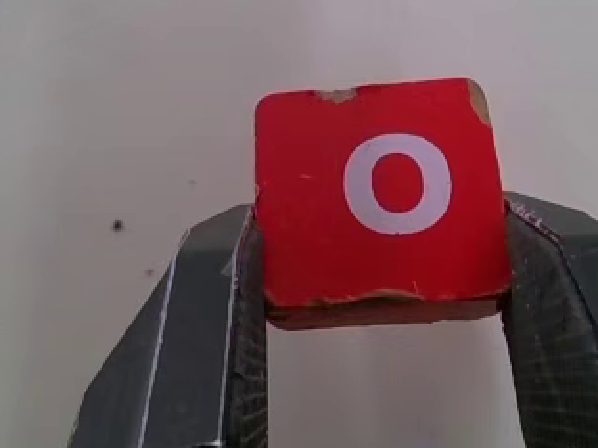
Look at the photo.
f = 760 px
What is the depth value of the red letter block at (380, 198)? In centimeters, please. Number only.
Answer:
9.9
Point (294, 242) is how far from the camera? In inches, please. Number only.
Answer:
3.8
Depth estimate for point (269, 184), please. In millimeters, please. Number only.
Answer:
101
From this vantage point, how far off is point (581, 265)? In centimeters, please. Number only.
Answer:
7.5
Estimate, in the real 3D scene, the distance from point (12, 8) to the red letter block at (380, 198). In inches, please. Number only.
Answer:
3.9
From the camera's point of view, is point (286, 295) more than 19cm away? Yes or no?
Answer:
no
